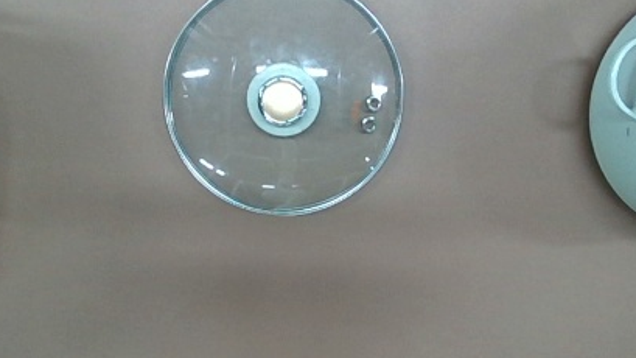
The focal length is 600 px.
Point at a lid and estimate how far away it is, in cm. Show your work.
Pixel: (282, 80)
Edges: (165, 94), (401, 94)
Apparent size = 401 - 165 = 236 px
Real size ≈ 23.7 cm
Depth = focal length × real size / apparent size = 600 × 23.7 / 236 = 60.3 cm
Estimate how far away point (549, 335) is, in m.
0.638
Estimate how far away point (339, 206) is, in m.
0.621
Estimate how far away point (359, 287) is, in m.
0.631
